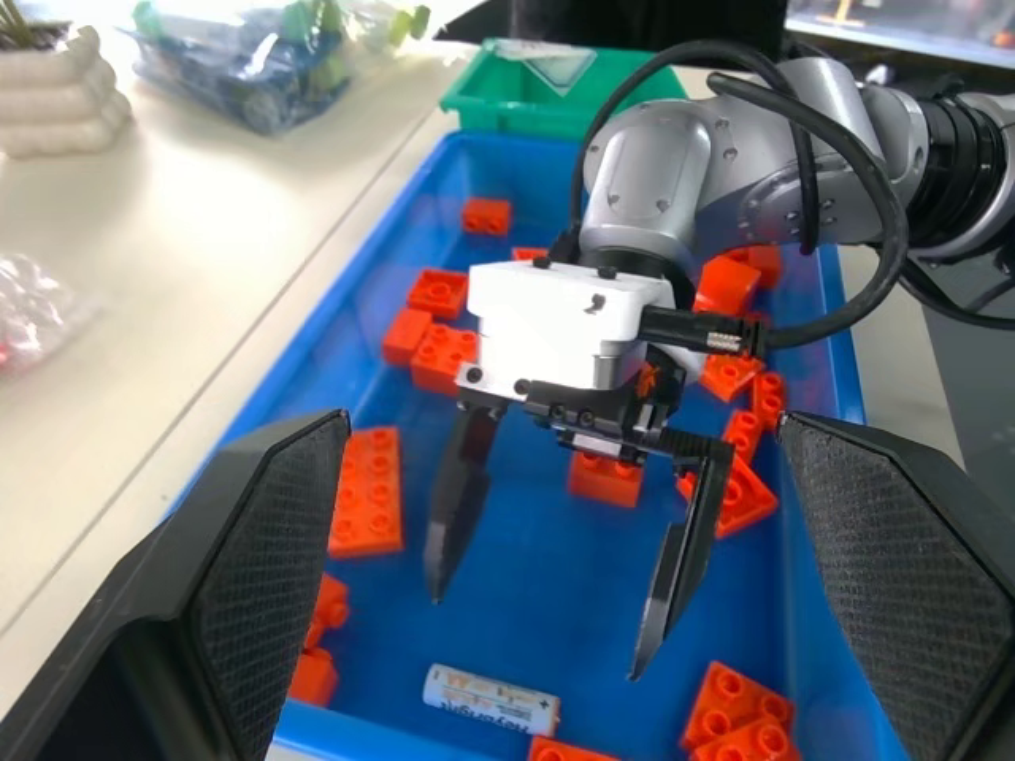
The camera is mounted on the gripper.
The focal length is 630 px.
What is the maximum extent of the battery?
49 mm
Please work out how wide the battery is.
13 mm
